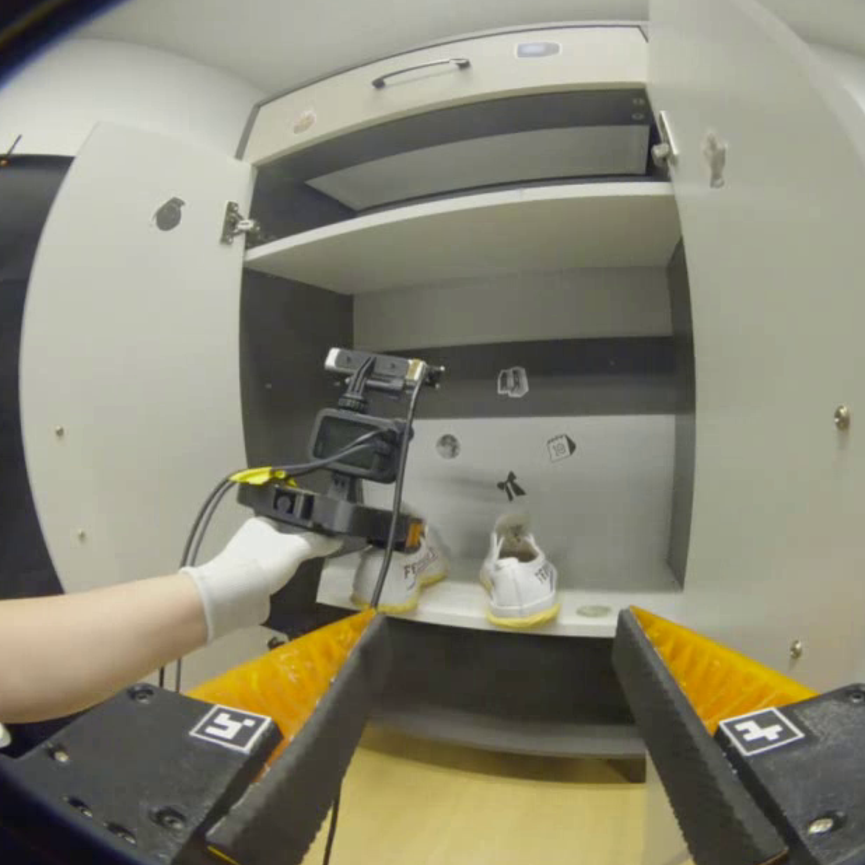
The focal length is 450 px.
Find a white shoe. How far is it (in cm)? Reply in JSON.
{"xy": [517, 577], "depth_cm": 37.8}
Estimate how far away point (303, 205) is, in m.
0.52
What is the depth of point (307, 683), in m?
0.10
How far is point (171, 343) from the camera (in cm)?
35.6
